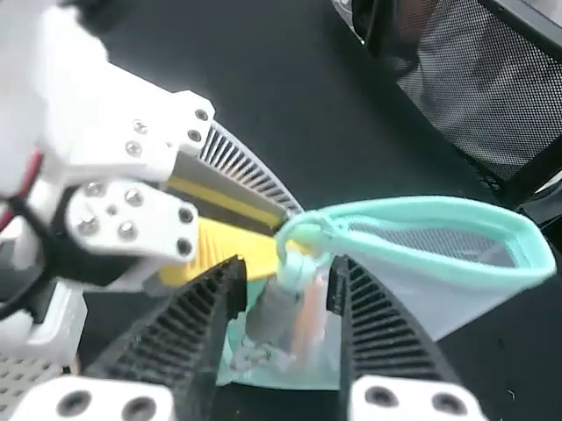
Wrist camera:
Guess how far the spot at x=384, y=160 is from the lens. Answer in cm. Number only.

46.8

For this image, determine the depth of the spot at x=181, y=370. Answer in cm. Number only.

8.2

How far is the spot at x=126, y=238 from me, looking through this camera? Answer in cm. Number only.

11.7

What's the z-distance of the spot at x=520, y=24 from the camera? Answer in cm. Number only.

46.1

